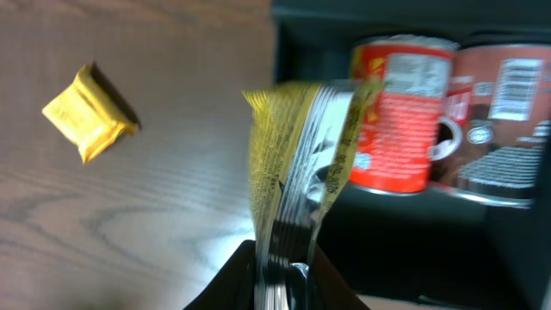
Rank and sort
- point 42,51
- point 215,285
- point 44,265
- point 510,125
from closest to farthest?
point 215,285 < point 510,125 < point 42,51 < point 44,265

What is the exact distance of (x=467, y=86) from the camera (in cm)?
18.3

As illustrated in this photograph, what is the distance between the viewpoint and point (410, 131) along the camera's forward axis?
179 mm

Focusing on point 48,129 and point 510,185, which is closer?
point 510,185

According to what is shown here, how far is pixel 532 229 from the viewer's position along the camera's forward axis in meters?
0.19

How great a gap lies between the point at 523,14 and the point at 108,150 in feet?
1.12

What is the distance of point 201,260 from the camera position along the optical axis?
11.67 inches

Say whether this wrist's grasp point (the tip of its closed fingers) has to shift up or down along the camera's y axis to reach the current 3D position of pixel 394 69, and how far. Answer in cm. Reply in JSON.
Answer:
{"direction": "up", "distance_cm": 8.8}

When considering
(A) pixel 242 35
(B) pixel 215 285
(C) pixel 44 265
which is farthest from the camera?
(C) pixel 44 265

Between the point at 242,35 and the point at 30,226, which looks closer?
the point at 242,35

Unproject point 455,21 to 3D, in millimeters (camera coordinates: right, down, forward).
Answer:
(101, -76, 157)

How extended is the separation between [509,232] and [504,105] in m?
0.11

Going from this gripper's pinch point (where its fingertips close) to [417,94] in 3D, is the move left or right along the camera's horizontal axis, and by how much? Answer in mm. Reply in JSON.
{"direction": "right", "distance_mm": 89}

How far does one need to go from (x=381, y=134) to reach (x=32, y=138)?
347 millimetres

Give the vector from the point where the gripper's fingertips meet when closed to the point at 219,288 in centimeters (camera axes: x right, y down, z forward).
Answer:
(-1.2, -0.4, -3.4)

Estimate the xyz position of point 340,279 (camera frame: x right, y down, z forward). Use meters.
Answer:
(0.015, 0.030, 0.067)

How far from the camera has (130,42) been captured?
26.1 centimetres

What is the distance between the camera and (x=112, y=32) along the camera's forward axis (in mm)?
262

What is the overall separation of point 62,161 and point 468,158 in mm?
373

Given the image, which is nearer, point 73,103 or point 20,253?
point 73,103

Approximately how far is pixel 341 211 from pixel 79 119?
257mm

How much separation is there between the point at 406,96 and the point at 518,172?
0.283 ft

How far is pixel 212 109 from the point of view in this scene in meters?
0.26

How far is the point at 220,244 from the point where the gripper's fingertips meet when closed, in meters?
0.21

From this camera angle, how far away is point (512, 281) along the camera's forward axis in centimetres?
20.5

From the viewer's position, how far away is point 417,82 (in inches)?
6.80

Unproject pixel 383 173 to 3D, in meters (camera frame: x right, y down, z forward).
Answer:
(0.071, 0.012, 0.187)
